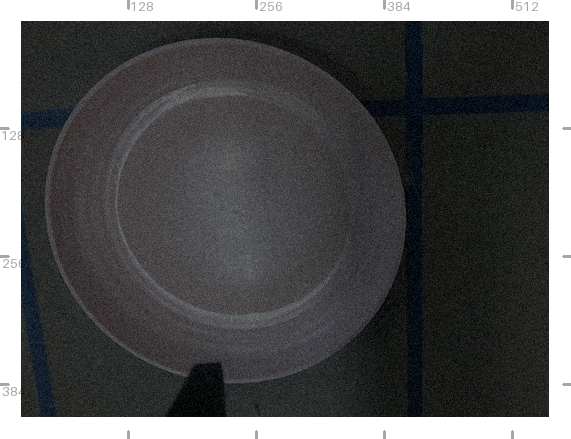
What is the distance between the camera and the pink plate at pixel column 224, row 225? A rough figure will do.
around 338 mm
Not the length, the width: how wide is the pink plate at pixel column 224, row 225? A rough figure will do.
around 206 mm
